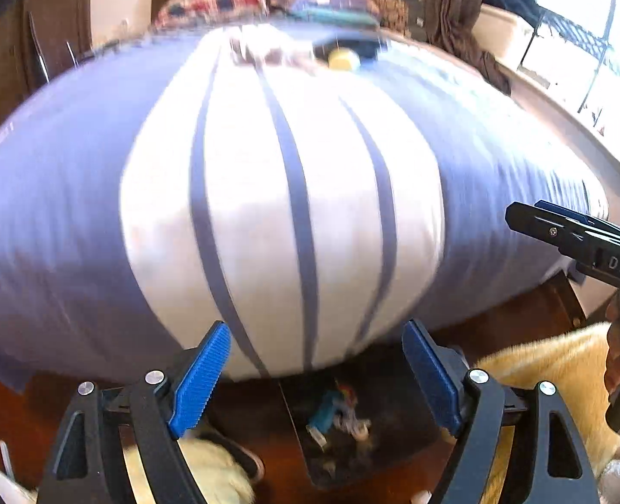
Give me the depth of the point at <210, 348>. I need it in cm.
9.3 cm

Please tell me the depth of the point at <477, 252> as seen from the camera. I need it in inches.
7.3 in

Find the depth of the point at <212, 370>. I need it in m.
0.092 m

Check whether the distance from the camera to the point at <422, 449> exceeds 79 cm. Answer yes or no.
No

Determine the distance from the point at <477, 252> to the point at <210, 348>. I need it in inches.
8.0 in

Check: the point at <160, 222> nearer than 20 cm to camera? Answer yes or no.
Yes

